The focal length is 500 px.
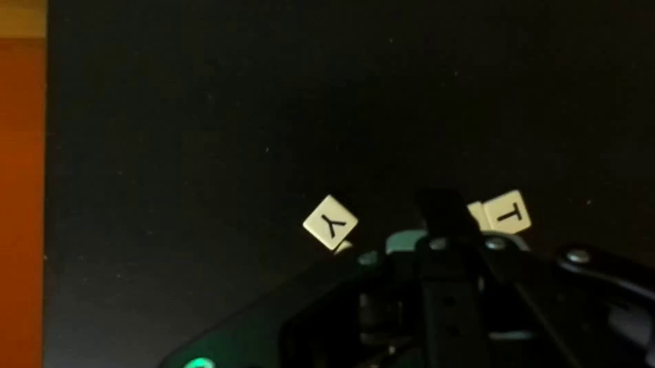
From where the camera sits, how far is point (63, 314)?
24.1cm

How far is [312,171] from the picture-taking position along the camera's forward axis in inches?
9.15

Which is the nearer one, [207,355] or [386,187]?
[207,355]

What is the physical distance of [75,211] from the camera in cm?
23.3

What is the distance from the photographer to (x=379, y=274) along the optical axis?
0.386 feet

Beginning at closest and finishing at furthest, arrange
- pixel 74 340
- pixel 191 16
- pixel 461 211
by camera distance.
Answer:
pixel 461 211 < pixel 191 16 < pixel 74 340

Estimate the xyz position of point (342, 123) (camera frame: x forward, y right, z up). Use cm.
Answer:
(22.9, 0.7, 2.8)

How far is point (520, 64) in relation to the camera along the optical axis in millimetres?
227

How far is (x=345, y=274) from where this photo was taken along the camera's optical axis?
114 millimetres

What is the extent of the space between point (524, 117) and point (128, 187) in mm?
185

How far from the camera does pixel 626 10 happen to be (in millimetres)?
225

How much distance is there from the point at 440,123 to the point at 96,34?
157 mm

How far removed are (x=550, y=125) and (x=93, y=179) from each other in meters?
0.211

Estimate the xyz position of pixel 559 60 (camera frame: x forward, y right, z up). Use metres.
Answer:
(0.227, 0.108, 0.058)

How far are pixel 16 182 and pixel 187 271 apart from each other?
1.760 ft

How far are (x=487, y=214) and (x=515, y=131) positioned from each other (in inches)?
1.63

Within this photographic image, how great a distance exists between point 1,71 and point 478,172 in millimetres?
643

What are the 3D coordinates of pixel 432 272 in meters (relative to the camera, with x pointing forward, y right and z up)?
(0.110, 0.023, -0.019)

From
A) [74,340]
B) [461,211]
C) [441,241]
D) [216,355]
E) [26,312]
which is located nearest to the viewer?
[216,355]

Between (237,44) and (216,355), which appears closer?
(216,355)

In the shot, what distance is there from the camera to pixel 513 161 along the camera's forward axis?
9.22 inches

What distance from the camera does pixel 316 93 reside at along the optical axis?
227 millimetres
